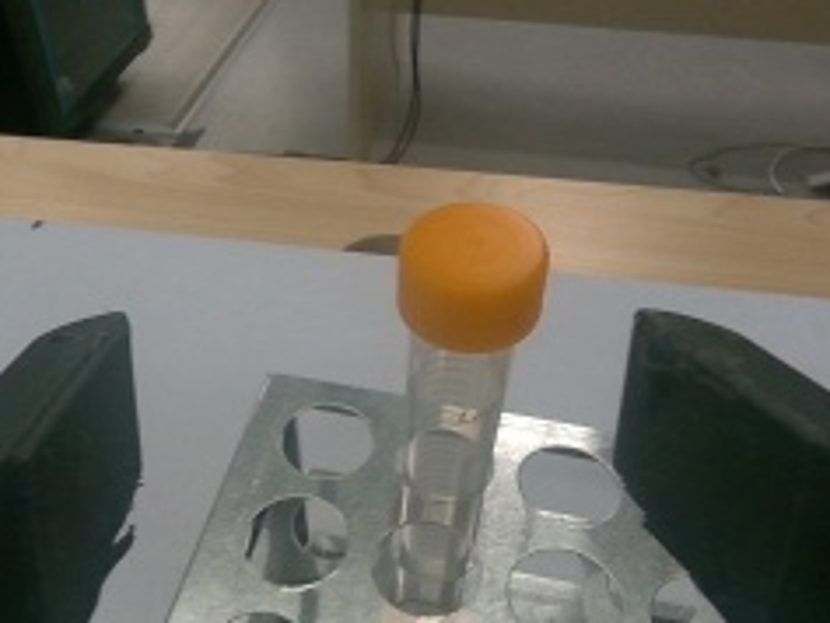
[request] will need to grip the orange cap, how wide is it
Measure in m.
[reply] I'd put it at 0.019 m.
[request] Report the depth value at the orange cap. Measure in m.
[reply] That's 0.104 m.
